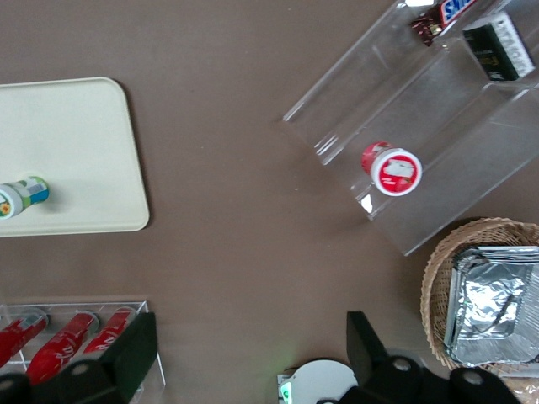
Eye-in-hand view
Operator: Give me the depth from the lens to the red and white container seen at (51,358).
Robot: About 53.8 centimetres
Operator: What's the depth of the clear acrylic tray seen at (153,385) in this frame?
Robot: About 72.1 centimetres
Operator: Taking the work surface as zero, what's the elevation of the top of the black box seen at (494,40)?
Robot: About 14.3 centimetres
